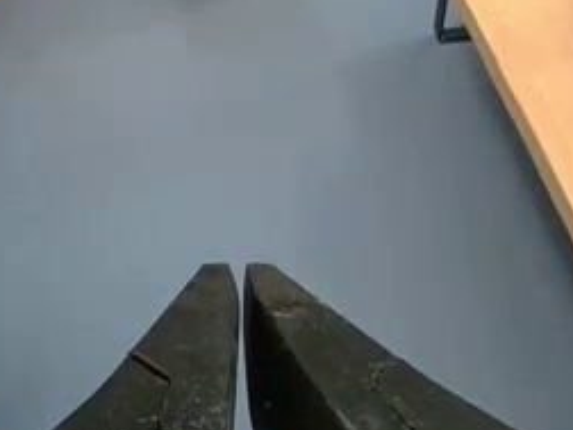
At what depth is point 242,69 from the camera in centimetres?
44.2

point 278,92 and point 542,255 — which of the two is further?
point 278,92

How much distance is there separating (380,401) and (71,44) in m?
0.44

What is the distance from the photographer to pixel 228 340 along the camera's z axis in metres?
0.08

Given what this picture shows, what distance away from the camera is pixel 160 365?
74 mm

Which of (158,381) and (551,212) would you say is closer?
(158,381)

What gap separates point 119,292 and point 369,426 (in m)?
0.30

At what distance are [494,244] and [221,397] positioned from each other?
30.9cm

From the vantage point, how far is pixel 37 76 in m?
0.45

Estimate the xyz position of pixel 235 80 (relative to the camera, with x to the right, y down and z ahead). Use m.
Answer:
(-0.031, -0.079, 0.436)

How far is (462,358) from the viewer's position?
0.33m

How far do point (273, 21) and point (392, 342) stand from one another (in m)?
0.23

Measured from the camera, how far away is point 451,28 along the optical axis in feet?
1.49

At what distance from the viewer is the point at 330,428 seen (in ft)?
0.23

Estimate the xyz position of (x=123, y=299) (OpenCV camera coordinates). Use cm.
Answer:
(-7.8, 4.0, 34.6)

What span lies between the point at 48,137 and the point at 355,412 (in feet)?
1.24

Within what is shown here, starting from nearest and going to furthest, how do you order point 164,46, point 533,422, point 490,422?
point 490,422 → point 533,422 → point 164,46

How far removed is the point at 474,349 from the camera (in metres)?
0.33

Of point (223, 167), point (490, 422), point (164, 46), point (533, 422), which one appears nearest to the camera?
point (490, 422)

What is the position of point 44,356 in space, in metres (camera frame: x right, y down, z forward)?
(-0.111, 0.064, 0.329)

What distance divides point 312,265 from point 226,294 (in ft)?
0.86

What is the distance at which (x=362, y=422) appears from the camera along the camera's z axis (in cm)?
6.7

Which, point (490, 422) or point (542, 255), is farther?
point (542, 255)
